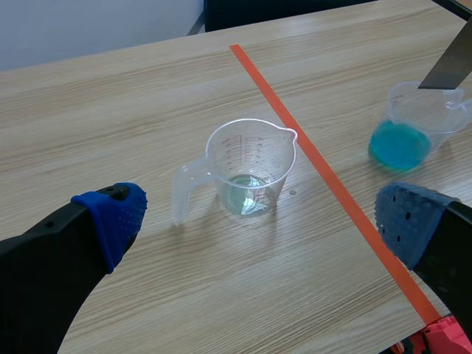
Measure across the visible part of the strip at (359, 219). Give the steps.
Actual span ≈ 52.6 cm
Edge pixels: (230, 45), (435, 322)
Span in pixels = √((435 - 230)² + (322 - 45)²) = 345 px
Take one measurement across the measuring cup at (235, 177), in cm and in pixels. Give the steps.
Actual span ≈ 11.1 cm
Edge pixels: (229, 122), (239, 215)
Span in pixels = √((239 - 229)² + (215 - 122)²) = 94 px
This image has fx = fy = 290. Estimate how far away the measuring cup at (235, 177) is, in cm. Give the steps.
Distance from the camera = focal length · actual span / span in pixels = 290 · 11.1 / 94 = 34.2 cm
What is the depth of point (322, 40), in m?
0.579
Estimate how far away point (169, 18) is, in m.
1.071
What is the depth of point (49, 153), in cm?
39.6
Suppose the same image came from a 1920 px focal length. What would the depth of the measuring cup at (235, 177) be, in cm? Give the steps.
Distance from the camera = focal length · actual span / span in pixels = 1920 · 11.1 / 94 = 226.7 cm
